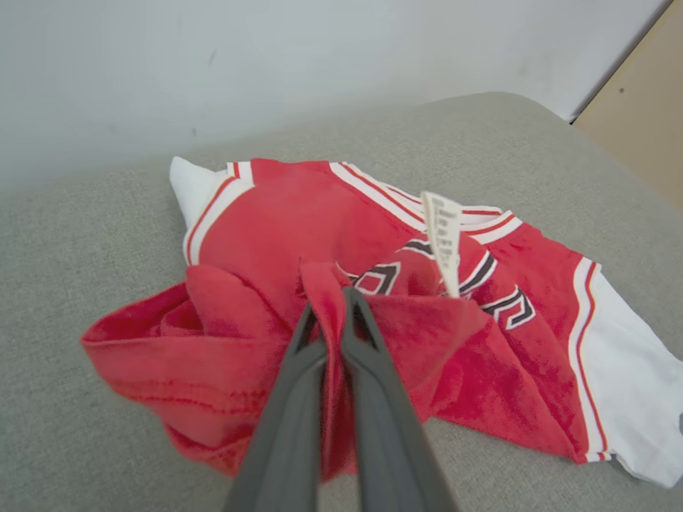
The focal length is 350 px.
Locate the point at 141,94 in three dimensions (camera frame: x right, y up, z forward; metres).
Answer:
(-0.219, 0.177, 0.367)

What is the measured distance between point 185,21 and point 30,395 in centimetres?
36.1

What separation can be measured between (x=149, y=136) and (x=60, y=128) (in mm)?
89

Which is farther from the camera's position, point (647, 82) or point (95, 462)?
point (647, 82)

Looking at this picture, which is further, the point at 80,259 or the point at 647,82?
the point at 647,82

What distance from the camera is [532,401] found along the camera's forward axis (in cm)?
18.9

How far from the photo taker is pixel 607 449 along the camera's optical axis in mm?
205

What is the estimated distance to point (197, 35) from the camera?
360 mm

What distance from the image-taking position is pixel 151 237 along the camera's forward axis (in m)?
0.230

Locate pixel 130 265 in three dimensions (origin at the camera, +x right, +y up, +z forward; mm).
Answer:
(-131, -6, 212)

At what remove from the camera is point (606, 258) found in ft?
1.077

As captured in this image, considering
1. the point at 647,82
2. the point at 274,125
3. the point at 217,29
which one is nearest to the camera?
the point at 217,29

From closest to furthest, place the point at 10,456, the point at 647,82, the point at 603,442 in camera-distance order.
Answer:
the point at 10,456 → the point at 603,442 → the point at 647,82

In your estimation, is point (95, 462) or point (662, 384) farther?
point (662, 384)

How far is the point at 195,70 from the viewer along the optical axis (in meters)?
0.384

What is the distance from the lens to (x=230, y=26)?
0.373 meters

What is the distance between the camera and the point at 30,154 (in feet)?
1.114

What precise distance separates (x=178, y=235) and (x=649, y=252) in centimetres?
43.1

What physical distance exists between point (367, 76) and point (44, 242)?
0.493 meters

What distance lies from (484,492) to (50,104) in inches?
18.47

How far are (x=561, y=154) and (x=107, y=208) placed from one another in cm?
46.9

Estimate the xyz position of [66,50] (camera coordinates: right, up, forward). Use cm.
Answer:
(-25.3, 19.0, 29.8)

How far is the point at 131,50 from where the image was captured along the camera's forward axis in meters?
0.332
